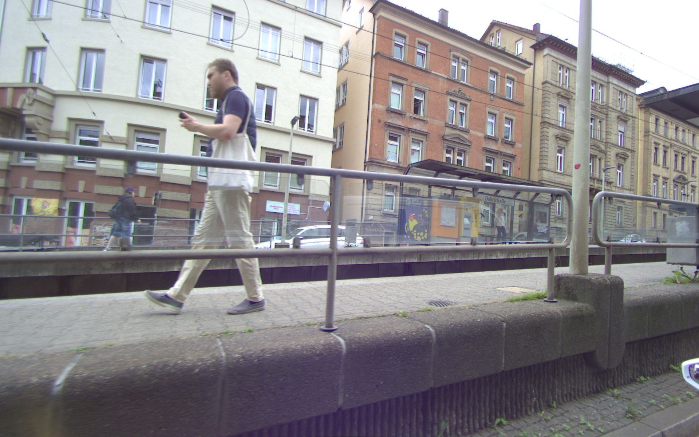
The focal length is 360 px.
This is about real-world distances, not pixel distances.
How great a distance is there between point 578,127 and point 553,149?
33.7 metres

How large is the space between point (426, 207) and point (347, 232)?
12.3 ft

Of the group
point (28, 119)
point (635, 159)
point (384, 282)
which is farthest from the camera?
point (635, 159)

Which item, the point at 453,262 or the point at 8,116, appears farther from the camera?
the point at 8,116

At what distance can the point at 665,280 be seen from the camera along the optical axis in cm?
405

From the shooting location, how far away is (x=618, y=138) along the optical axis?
123ft

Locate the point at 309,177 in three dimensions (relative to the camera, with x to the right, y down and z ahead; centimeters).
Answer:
(-256, -254, 2164)

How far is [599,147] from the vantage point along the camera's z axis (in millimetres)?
35448

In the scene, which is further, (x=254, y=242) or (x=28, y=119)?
(x=28, y=119)

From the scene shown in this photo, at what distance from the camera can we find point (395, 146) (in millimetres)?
24756

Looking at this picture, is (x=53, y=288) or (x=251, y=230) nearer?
(x=251, y=230)

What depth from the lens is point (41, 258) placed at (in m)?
7.51

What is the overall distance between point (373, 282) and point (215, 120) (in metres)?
8.52

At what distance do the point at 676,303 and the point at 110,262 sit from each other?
975 centimetres

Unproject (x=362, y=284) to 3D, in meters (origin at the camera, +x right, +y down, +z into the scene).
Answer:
(0.28, 1.72, 10.14)

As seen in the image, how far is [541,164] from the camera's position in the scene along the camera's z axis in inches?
1238

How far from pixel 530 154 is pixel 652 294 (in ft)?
107

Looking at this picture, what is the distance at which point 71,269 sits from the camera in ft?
25.4

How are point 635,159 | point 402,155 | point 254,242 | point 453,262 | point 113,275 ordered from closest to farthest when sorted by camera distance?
1. point 254,242
2. point 113,275
3. point 453,262
4. point 402,155
5. point 635,159

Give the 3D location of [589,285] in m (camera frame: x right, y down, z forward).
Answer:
(1.87, 0.49, 2.83)

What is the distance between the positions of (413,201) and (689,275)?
9.93 meters

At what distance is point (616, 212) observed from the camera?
1458 inches

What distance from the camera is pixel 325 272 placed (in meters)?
11.1
